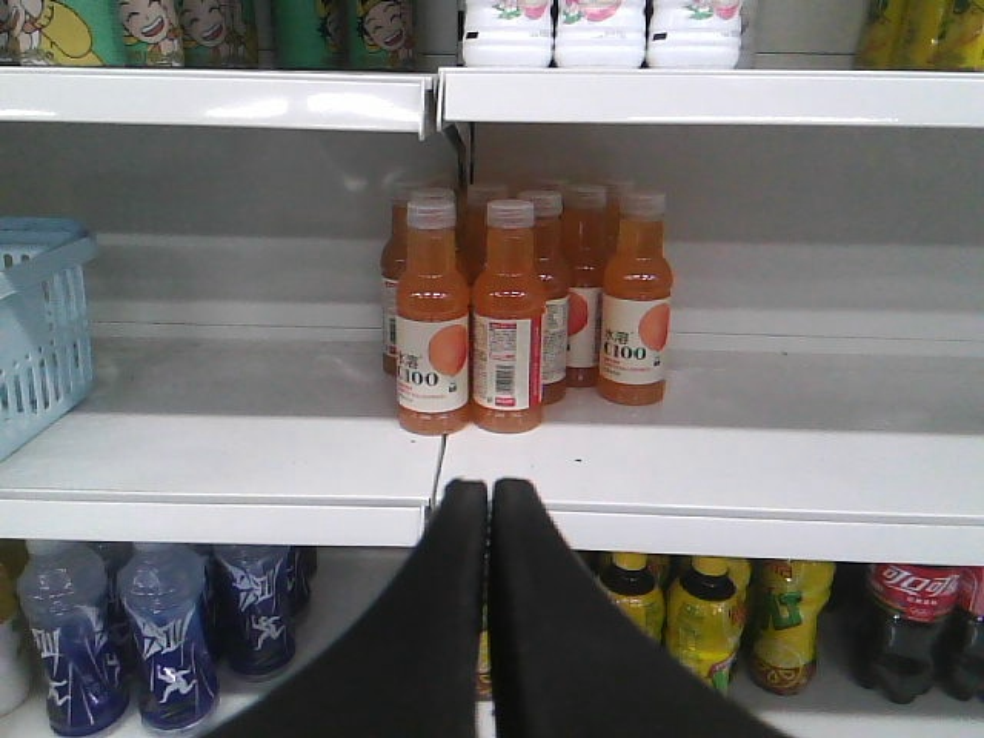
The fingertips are 9.4 inches off the shelf.
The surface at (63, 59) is 11.8 inches above the shelf.
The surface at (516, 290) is 5.0 inches above the shelf.
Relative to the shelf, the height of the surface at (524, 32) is 12.7 inches.
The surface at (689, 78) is 11.7 inches above the shelf.
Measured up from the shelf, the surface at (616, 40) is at 12.5 inches.
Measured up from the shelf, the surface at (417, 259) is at 5.9 inches.
